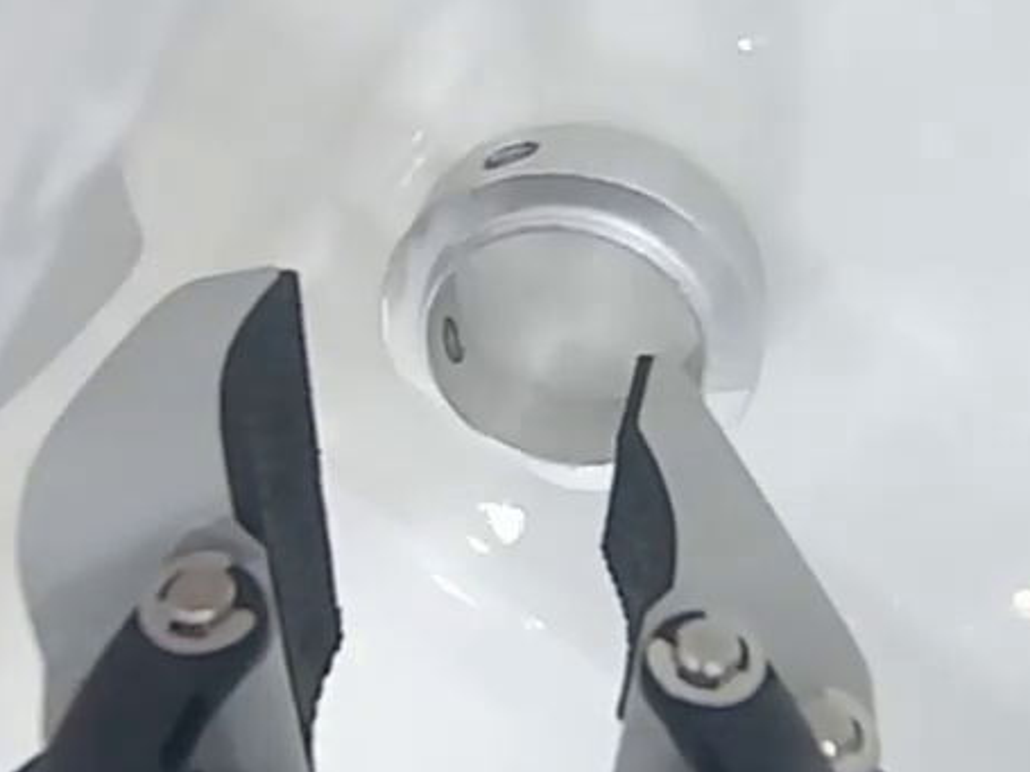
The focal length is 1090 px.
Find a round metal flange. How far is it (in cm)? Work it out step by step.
Position in the image: (569, 254)
Endpoints: (427, 201), (747, 394)
Size in pixels = √((747 - 427)² + (394 - 201)²) = 374 px
Real size ≈ 5.0 cm
Depth = focal length · real size / size in pixels = 1090 · 5.0 / 374 = 14.6 cm
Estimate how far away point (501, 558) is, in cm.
18.8
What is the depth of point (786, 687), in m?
0.090
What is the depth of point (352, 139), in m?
0.148
